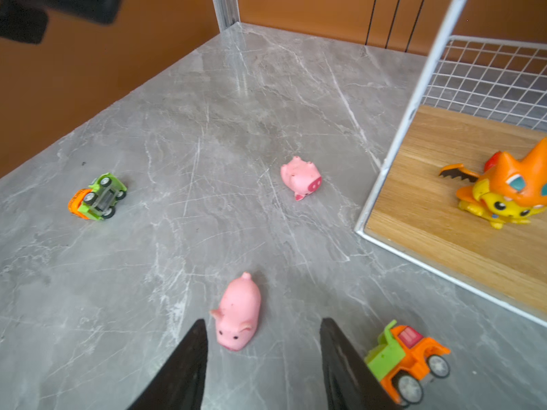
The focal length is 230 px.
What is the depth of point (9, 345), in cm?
19.5
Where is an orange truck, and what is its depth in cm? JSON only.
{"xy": [408, 358], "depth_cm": 13.8}
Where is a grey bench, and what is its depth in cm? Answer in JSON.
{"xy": [191, 141], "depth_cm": 31.4}
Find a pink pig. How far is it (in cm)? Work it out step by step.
Position in the image: (238, 315)
Edge pixels: (221, 299), (257, 324)
Size in the image = √((257 - 221)² + (324 - 299)²) = 44 px
Real size ≈ 3.2 cm
Depth = focal length × real size / size in the image = 230 × 3.2 / 44 = 16.7 cm
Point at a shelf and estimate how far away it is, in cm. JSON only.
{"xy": [441, 248], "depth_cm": 18.5}
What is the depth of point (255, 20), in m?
0.55
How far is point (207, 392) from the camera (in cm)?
16.2
